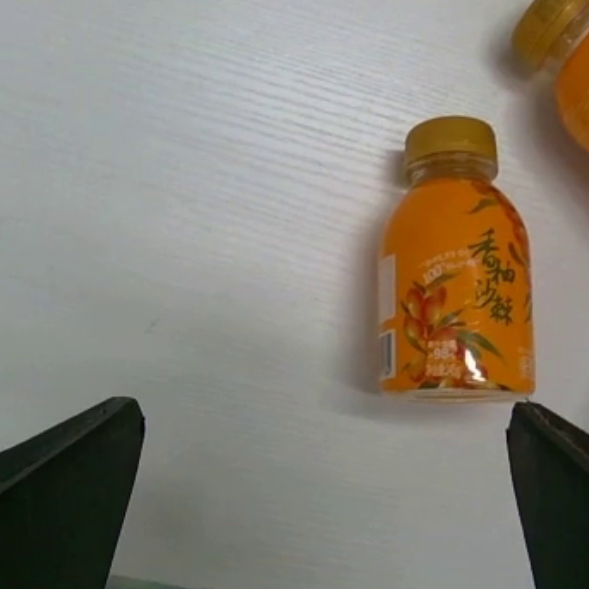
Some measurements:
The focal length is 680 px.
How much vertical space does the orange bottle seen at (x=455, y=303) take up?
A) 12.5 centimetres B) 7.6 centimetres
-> B
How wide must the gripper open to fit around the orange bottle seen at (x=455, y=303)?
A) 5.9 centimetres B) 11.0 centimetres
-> A
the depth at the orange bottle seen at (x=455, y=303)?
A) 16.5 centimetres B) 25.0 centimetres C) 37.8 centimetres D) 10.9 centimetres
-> B
